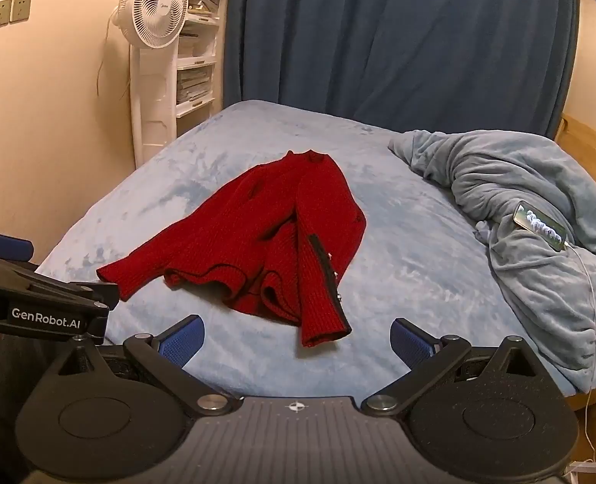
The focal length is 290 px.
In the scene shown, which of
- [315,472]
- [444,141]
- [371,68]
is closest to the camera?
[315,472]

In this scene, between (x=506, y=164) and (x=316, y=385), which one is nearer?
(x=316, y=385)

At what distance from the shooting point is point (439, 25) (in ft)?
3.452

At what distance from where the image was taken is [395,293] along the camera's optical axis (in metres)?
0.502

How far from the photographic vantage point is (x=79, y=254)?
1.390 ft

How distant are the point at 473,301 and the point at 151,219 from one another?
69.5 centimetres

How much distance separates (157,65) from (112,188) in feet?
1.973

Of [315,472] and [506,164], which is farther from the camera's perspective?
[506,164]

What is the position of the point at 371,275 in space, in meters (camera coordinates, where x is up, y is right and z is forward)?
(-0.064, 0.139, 0.532)

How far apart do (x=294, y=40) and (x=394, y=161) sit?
0.848 m

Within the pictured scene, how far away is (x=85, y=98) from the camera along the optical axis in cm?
78.5

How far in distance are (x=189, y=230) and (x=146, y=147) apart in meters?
0.989

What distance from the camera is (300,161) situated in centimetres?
82.0

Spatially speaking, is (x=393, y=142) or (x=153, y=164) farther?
(x=393, y=142)

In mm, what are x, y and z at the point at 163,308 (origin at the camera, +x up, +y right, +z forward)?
(-98, -201, 387)

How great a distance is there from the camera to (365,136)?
127.1 cm

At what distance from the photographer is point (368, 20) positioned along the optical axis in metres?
1.137

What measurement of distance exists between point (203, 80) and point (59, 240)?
108.8cm

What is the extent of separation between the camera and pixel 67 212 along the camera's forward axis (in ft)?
2.830

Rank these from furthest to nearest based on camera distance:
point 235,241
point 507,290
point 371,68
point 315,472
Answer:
point 371,68
point 507,290
point 235,241
point 315,472

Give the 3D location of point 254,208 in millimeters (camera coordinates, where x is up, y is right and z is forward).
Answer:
(66, -85, 552)

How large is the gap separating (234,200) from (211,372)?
36.0 centimetres

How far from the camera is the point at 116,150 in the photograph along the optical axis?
3.627 ft
